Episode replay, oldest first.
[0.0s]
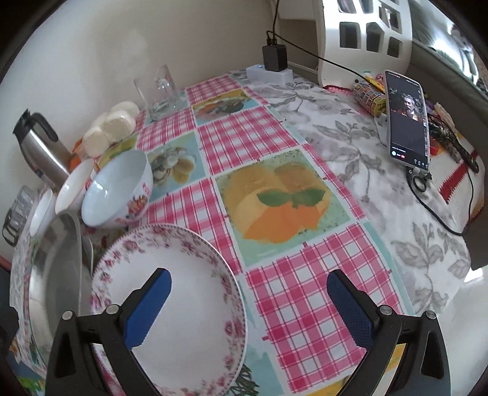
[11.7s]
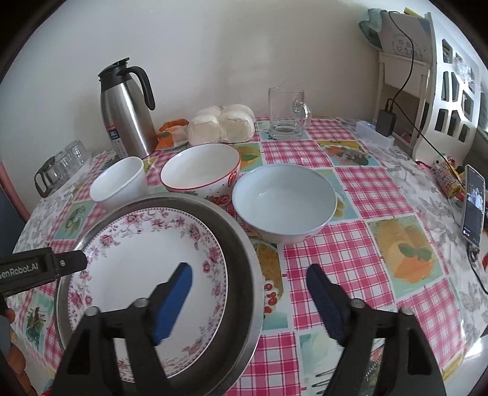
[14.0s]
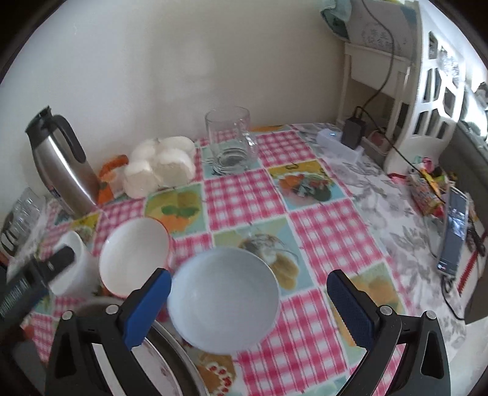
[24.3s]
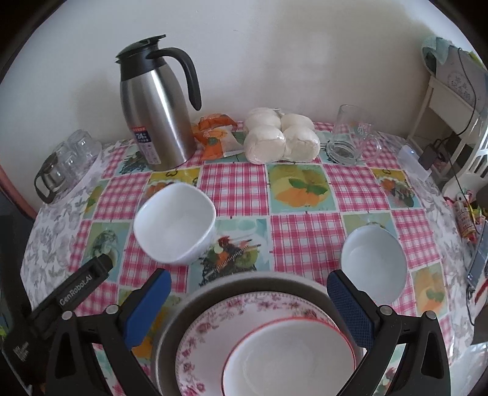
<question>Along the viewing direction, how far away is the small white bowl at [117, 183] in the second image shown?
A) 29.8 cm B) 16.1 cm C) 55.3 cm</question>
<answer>A</answer>
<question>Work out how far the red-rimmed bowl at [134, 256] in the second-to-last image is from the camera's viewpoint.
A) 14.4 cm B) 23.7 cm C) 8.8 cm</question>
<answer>B</answer>
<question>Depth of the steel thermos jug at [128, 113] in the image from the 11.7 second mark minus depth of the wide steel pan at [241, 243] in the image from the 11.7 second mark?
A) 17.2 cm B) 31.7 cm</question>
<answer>A</answer>
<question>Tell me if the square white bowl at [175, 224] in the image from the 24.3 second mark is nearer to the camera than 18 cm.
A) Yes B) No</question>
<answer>B</answer>
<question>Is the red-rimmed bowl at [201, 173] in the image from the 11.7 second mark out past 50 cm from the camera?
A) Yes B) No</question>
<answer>B</answer>
